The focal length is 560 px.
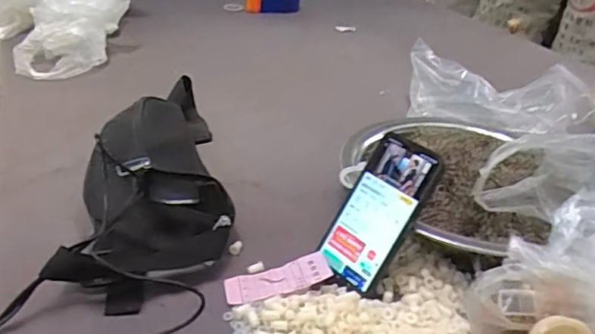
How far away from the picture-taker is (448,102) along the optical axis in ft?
2.979

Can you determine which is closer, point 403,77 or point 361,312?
point 361,312

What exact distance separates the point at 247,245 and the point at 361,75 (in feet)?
1.712

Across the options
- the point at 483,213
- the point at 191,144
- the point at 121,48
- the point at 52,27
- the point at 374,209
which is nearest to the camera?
the point at 374,209

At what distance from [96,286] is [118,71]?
62.8 centimetres

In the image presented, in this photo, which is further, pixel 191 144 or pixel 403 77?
pixel 403 77

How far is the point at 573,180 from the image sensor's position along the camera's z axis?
583 mm

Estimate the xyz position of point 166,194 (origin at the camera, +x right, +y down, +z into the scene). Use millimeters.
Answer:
(-140, 29, 600)

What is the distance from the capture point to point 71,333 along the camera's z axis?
19.53 inches

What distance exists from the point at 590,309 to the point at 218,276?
34.3cm

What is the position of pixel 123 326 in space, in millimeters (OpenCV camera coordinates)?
(-157, 144, 505)

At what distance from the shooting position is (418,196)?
53.6 centimetres

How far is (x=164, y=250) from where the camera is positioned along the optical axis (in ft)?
1.869

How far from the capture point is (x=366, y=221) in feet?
1.856

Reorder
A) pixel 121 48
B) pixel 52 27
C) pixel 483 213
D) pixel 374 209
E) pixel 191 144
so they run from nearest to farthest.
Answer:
1. pixel 374 209
2. pixel 483 213
3. pixel 191 144
4. pixel 52 27
5. pixel 121 48

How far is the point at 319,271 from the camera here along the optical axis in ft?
1.823

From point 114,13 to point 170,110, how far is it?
16.73 inches

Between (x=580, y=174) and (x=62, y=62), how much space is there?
2.868 ft

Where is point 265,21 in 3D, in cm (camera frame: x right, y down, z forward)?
(-8.8, -39.8, 153.6)

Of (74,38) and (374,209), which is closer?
(374,209)

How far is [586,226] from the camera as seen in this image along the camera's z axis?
535 millimetres

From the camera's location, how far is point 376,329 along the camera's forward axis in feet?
1.604

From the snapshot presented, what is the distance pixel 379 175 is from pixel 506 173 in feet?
0.653
